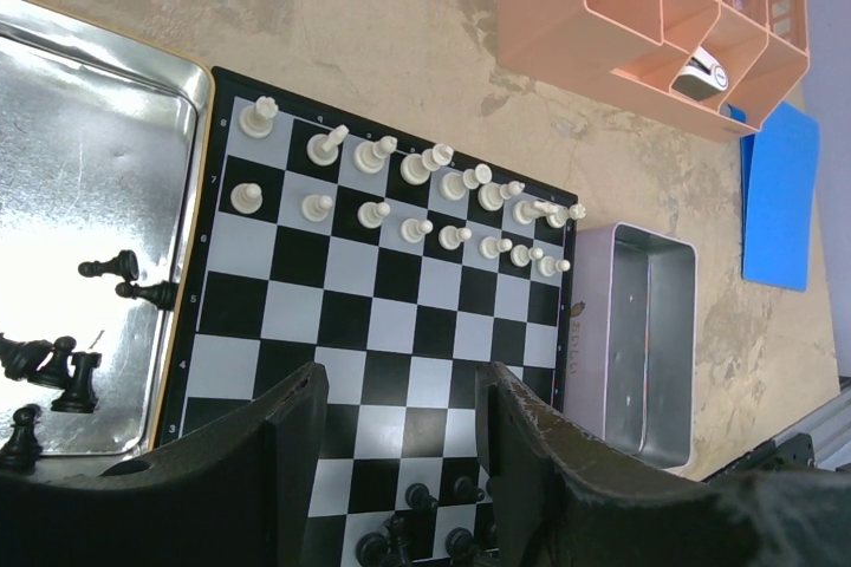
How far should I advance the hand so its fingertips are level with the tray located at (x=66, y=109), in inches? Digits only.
5.7
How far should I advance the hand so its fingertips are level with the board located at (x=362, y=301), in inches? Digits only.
4.7
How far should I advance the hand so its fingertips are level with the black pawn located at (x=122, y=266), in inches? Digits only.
3.7
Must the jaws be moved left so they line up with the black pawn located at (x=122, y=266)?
Yes
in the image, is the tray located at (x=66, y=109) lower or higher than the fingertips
Higher
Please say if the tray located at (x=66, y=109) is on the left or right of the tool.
left
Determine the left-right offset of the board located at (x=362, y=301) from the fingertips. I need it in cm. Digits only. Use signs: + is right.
-3.5
